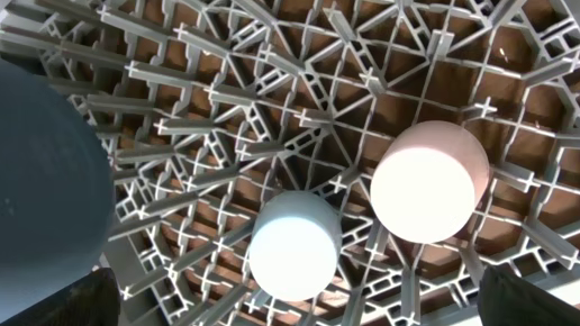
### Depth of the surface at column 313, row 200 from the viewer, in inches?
11.3

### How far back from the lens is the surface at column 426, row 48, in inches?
11.8

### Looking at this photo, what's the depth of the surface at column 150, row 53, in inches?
15.4

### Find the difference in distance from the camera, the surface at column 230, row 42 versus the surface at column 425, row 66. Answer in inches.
2.1

